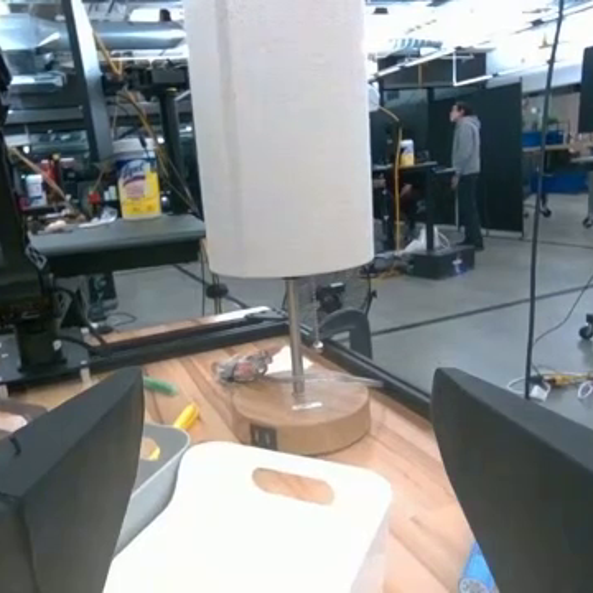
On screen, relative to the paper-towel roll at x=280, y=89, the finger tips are lower.
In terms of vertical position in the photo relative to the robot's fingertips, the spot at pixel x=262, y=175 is further up.
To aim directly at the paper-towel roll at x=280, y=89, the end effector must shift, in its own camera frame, up.
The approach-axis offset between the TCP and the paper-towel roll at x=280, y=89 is 32.8cm.
